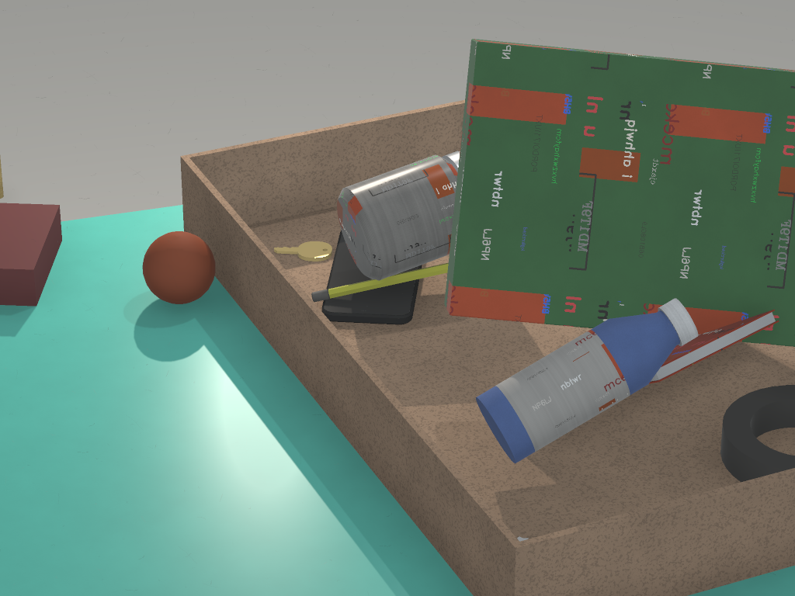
the pencil seen at (380, 283) camera distance	2.02 m
the jar seen at (400, 216) → the key seen at (309, 251) length	0.14 m
depth of the point at (165, 75)	4.07 m
the jar seen at (400, 216) z-depth	1.99 m
far object the key seen at (309, 251) vs the point at (102, 486)	The key seen at (309, 251)
dist the point at (233, 457) to the ball seen at (178, 267)	0.21 m
camera depth of the point at (233, 457)	1.85 m
distance the pencil seen at (380, 283) to the point at (16, 378)	0.29 m
